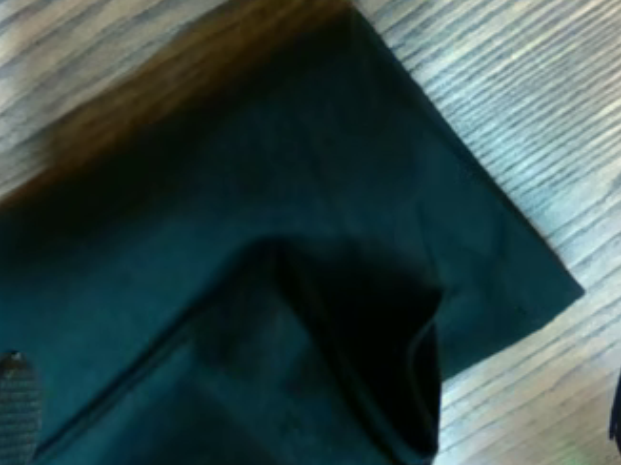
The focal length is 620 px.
my fingertips and the black cloth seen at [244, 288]: how far apart?
Answer:
~81 millimeters
